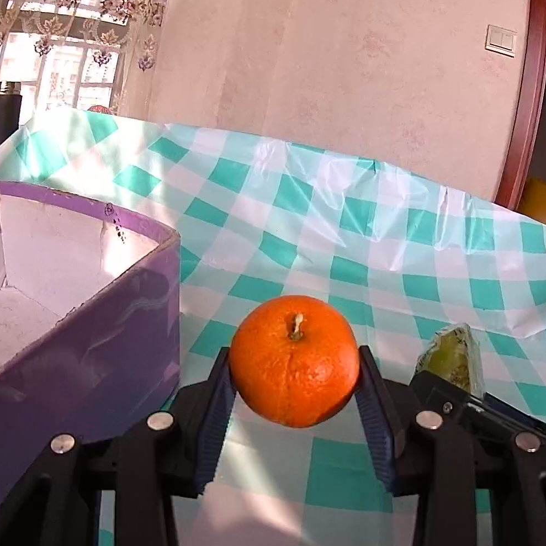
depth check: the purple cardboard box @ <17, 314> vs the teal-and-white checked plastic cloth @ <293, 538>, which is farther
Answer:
the purple cardboard box
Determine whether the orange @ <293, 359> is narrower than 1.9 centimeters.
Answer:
no
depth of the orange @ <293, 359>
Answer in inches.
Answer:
3.9 inches
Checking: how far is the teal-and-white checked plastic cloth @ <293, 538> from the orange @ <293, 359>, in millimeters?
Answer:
129 millimeters
